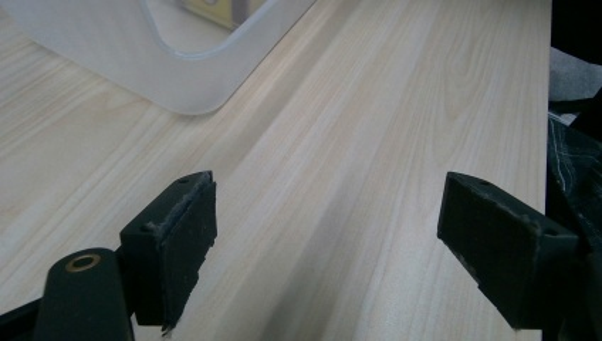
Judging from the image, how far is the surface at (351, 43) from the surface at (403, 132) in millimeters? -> 86
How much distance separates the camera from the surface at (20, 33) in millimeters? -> 185
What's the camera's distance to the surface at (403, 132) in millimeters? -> 197
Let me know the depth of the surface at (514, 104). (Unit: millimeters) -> 229
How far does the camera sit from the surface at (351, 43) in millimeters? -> 234
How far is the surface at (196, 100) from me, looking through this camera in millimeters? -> 158
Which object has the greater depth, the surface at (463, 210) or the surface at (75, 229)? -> surface at (75, 229)
